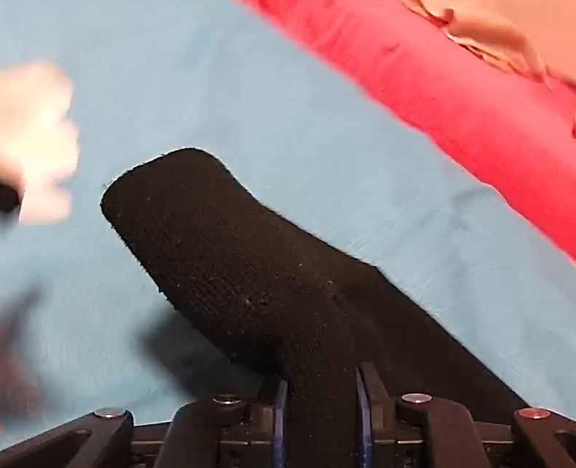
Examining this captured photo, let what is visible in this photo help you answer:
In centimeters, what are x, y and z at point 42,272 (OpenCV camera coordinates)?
(-10.1, 1.6, 20.7)

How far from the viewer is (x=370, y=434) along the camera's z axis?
92mm

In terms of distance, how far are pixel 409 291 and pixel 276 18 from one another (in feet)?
2.506

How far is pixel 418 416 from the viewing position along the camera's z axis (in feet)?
0.300

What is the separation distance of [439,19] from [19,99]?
883mm

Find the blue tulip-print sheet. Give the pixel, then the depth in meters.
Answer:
[177,63], 0.361 meters

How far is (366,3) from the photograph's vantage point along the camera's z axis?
2.888ft

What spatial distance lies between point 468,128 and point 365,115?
0.399m

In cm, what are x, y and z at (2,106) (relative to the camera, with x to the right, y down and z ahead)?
(-16.2, -7.2, 27.1)

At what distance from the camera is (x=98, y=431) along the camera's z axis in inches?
3.27

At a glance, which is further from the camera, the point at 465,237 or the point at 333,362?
the point at 465,237

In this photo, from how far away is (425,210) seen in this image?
330 mm

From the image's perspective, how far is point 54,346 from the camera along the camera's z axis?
17.8 centimetres

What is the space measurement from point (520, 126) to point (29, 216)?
685 mm

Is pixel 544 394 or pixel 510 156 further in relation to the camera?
pixel 510 156

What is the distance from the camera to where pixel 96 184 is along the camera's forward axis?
259mm

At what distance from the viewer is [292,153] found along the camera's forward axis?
328 millimetres

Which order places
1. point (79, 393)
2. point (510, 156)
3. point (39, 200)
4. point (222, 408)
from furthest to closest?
point (510, 156) > point (39, 200) > point (79, 393) > point (222, 408)
